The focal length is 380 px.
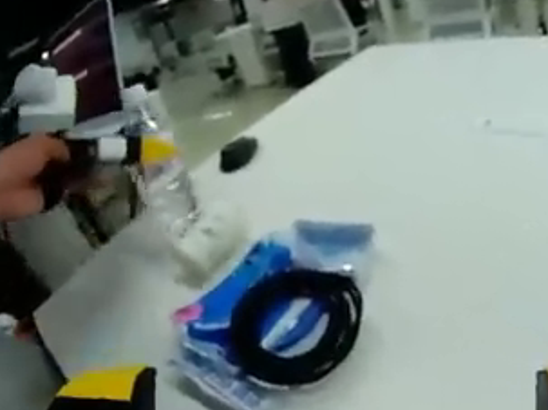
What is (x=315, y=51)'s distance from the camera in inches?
118.66

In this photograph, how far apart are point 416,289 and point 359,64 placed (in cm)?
85.5

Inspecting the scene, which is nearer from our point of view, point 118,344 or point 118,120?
point 118,344

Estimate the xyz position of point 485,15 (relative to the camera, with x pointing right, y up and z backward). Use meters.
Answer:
(1.336, 1.250, -1.985)

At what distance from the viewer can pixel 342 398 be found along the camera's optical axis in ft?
0.832

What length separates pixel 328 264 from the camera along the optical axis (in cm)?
36.2

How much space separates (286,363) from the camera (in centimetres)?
27.9

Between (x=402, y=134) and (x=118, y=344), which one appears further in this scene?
(x=402, y=134)

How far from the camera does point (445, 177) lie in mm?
428

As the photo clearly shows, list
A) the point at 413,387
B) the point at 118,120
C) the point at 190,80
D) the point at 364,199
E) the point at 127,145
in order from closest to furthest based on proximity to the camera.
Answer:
the point at 413,387 < the point at 127,145 < the point at 364,199 < the point at 118,120 < the point at 190,80

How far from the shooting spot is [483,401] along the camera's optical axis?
0.667 feet

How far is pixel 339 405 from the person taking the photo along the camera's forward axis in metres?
0.250

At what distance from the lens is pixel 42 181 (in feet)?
1.130

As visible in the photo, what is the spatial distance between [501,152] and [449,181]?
0.092 meters

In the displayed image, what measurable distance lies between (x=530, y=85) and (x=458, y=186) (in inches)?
13.76

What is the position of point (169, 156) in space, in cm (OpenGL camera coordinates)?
(-12.0, 5.4, -42.1)

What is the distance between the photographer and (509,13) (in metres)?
2.210

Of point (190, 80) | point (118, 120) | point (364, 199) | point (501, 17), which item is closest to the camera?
point (364, 199)

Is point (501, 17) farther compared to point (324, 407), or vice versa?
point (501, 17)

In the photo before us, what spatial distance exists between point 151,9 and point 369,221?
5.275 meters

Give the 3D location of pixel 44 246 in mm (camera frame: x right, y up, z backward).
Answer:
(-1032, -188, -1478)

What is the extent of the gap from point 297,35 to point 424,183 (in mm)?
3084

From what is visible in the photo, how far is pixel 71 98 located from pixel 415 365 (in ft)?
1.346
